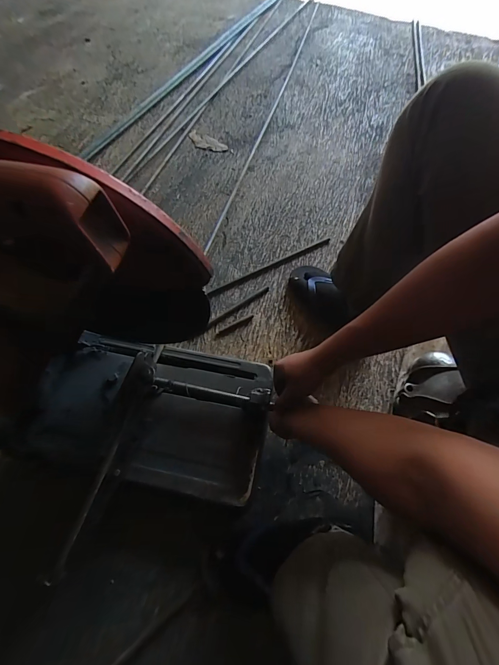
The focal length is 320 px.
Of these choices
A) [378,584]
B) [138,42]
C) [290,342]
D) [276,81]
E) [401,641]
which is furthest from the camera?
[138,42]

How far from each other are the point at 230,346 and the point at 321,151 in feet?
2.54

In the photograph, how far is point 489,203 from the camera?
401mm

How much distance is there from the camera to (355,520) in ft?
1.80

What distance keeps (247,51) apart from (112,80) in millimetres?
601

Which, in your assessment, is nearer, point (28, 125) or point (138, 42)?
point (28, 125)

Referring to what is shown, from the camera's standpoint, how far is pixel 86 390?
579 millimetres

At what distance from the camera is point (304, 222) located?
90.2 centimetres

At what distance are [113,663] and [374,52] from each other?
2.11 metres

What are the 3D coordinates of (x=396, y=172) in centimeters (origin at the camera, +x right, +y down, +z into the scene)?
(19.5, -21.3, 42.0)

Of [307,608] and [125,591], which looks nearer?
[307,608]

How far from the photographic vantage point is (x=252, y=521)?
54.0 cm

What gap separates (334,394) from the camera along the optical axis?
665 mm

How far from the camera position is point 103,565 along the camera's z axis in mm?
506

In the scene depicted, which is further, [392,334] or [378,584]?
[392,334]

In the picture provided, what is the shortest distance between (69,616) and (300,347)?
0.60 metres

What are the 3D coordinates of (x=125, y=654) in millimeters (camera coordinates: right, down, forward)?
(-179, 466, 458)

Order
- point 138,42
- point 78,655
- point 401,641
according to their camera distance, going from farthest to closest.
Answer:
1. point 138,42
2. point 78,655
3. point 401,641

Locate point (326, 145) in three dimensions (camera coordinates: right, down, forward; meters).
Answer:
(0.260, -0.632, 1.071)

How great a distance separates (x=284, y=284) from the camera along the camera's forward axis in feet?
2.62

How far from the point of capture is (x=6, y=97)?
1223 mm

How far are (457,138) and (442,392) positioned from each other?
1.290ft

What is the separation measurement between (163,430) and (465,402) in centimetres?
46.1
